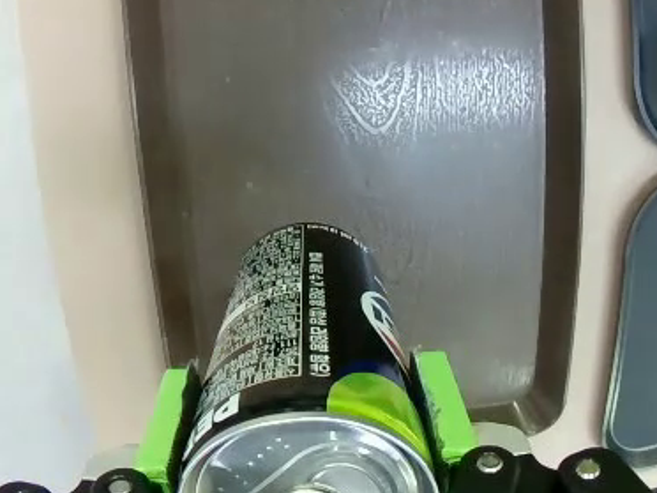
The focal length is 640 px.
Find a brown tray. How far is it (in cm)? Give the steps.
Position in the image: (348, 30)
Opposite edges: (136, 146), (581, 146)
Apparent size = 581 − 136 = 445 px
True size ≈ 28.7 cm
Depth = focal length × true size / apparent size = 640 × 28.7 / 445 = 41.3 cm
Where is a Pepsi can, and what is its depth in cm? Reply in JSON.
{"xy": [299, 297], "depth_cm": 14.7}
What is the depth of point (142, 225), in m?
0.42
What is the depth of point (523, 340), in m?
0.45
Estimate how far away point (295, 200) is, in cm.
41.7
